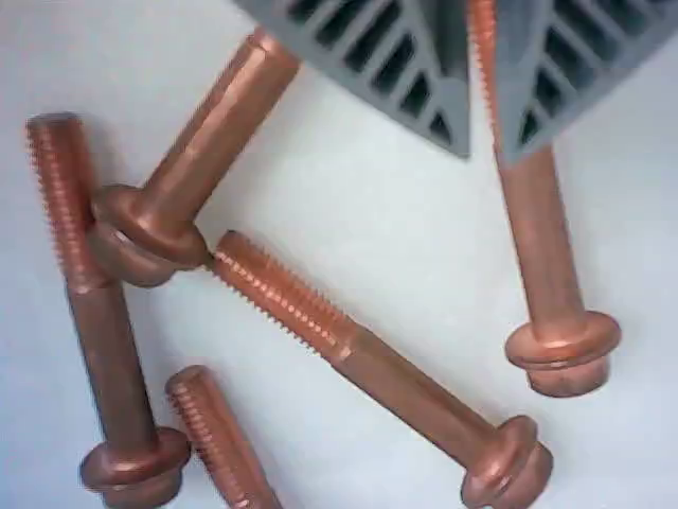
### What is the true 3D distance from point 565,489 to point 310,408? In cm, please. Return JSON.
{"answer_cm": 8.5}

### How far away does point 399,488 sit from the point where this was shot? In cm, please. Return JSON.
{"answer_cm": 15.1}

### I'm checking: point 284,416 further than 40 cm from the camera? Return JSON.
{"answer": false}

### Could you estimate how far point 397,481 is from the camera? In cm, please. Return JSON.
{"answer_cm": 15.1}

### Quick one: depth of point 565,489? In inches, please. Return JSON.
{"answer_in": 6.0}

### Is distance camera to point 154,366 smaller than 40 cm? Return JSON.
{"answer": true}

